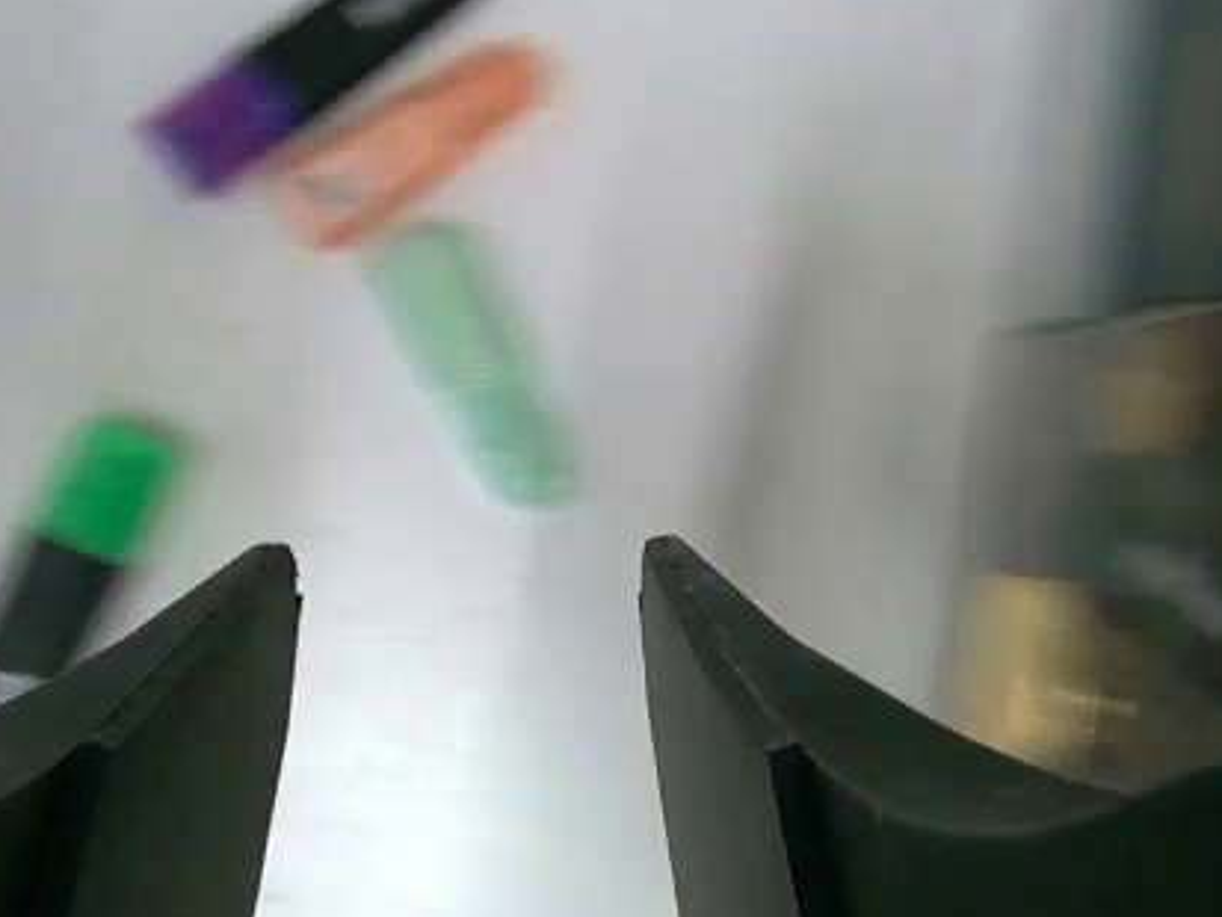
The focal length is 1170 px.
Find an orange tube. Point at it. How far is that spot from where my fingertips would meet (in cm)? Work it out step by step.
Where the fingertips would meet: pixel (467, 571), depth ~ 14.9 cm
Orange tube: pixel (341, 187), depth ~ 31.7 cm
Forward = object depth - fingertip depth = 31.7 - 14.9 = 16.8 cm
Right of the fingertips ~ -4.0 cm
Down from the fingertips ~ -8.2 cm
Straight-line distance = sqrt(forward**2 + right**2 + down**2) = sqrt(16.8**2 + (-4.0)**2 + (-8.2)**2) = 19.1 cm
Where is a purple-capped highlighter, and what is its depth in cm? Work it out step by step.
Position in the image: (303, 69)
Edge pixels: (294, 20), (346, 92)
Apparent size = sqrt((346 - 294)**2 + (92 - 20)**2) = 89 px
True size ~ 2.3 cm
Distance = focal length * true size / apparent size = 1170 * 2.3 / 89 = 30.2 cm
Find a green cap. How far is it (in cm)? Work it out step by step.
Position in the image: (105, 498)
Edge pixels: (83, 550), (137, 422)
Apparent size = sqrt((137 - 83)**2 + (550 - 422)**2) = 139 px
True size ~ 3.6 cm
Distance = focal length * true size / apparent size = 1170 * 3.6 / 139 = 30.3 cm
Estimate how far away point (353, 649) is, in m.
0.32
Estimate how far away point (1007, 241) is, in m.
0.38
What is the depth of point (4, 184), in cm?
30.8
